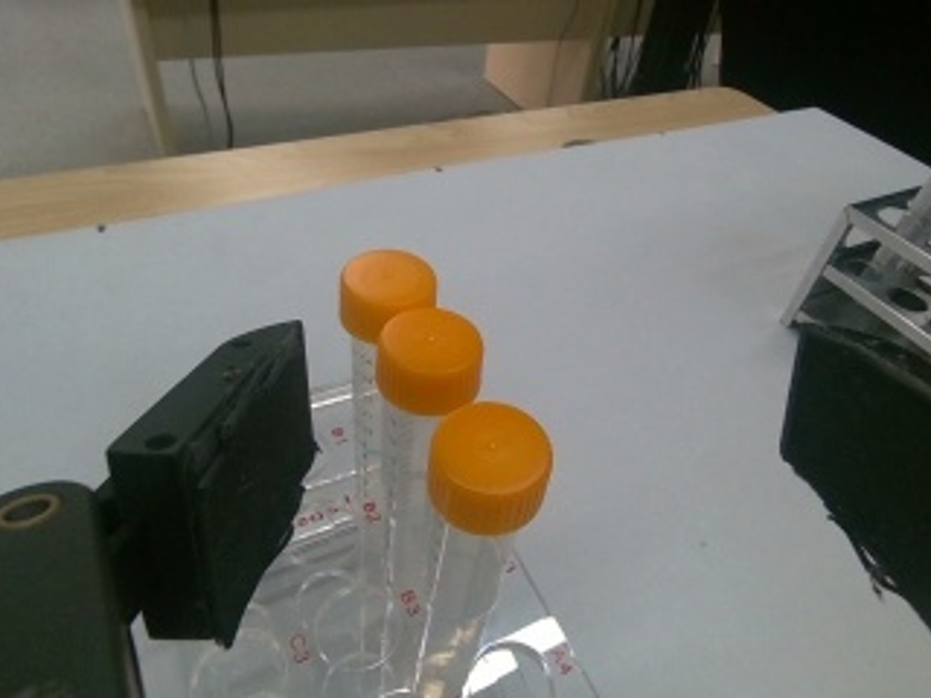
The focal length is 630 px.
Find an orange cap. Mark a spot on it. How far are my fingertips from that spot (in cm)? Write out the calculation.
Where the fingertips would meet: pixel (538, 360), depth ≈ 11.2 cm
Orange cap: pixel (490, 458), depth ≈ 10.3 cm
Ahead = object depth - fingertip depth = 10.3 - 11.2 = -0.9 cm
Right of the fingertips ≈ -0.9 cm
Down from the fingertips ≈ 1.6 cm
Straight-line distance = √(ahead² + right² + down²) = √((-0.9)² + (-0.9)² + 1.6²) = 2.0 cm
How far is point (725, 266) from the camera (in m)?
0.373
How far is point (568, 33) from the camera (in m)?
1.681
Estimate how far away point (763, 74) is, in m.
1.332
